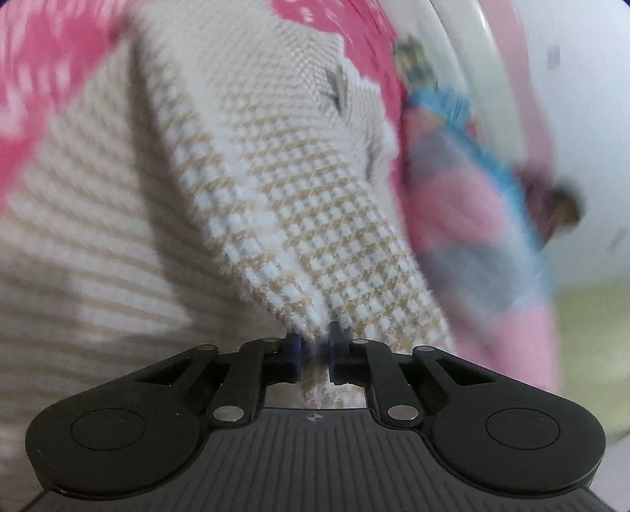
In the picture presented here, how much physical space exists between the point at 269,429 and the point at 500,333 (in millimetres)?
493

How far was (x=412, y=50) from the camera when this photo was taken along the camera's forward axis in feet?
2.558

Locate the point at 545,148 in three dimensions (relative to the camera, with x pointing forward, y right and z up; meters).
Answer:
(0.960, 1.027, 0.495)

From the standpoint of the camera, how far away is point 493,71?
0.825 meters

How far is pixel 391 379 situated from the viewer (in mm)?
73

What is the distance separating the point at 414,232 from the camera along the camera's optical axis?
528 millimetres

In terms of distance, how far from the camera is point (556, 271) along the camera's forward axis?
1.388m

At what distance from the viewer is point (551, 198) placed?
862mm

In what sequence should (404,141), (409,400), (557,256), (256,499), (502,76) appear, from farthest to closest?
(557,256) → (502,76) → (404,141) → (409,400) → (256,499)

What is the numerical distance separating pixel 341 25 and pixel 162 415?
0.717 m

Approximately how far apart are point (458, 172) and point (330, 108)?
0.992 feet

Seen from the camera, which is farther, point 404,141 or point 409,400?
point 404,141

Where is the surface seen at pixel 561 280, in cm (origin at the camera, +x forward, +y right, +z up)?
(142.0, 158.1, -14.6)

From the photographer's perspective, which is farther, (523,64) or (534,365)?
(523,64)

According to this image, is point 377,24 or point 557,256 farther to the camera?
point 557,256

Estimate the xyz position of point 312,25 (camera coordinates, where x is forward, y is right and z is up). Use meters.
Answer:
(0.395, -0.011, 0.408)

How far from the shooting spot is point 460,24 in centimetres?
73.8

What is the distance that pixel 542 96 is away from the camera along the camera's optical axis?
0.820m

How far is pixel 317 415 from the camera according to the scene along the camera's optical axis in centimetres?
6.1

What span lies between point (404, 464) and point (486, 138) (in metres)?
1.316

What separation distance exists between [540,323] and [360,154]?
0.460 meters

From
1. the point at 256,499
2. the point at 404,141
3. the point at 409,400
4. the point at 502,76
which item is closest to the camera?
the point at 256,499

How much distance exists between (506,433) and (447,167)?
0.572 metres
